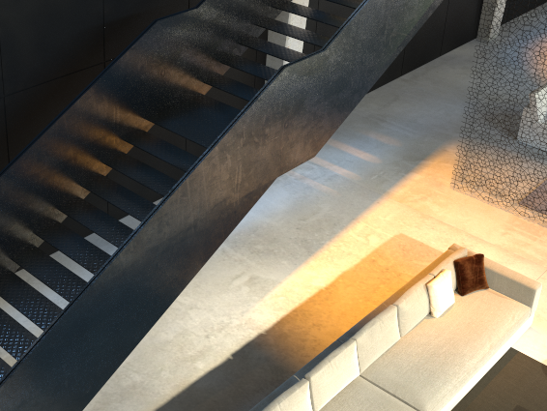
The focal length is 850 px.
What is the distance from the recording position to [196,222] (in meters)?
7.76

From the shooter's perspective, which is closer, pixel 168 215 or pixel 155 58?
pixel 168 215

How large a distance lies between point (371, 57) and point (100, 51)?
10.1 feet

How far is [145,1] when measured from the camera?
9.75 metres

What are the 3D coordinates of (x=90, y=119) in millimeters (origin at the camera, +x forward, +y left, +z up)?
(8595, 1888, 881)

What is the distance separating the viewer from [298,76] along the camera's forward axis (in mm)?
8145

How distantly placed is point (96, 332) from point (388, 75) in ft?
30.6

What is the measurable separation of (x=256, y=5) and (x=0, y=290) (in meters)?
4.44

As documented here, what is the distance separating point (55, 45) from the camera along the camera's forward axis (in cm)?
895

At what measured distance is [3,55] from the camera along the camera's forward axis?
846 cm

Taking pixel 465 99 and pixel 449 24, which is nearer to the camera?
pixel 465 99

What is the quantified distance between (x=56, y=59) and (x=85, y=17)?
572 millimetres

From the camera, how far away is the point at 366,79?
9.21 meters

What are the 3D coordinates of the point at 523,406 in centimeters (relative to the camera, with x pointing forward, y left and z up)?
(879, -239, -191)

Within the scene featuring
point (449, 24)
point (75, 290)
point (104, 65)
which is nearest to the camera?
point (75, 290)

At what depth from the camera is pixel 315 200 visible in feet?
38.5

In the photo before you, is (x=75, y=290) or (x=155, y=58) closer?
(x=75, y=290)

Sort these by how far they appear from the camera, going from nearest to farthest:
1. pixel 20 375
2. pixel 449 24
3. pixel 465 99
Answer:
pixel 20 375, pixel 465 99, pixel 449 24

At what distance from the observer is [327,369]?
26.2 ft

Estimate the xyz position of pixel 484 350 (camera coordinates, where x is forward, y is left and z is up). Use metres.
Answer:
(8.89, -2.07, -1.41)

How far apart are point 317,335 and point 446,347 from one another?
1.37 meters

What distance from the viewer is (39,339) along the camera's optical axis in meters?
6.75

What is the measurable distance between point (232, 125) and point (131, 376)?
2.83 meters
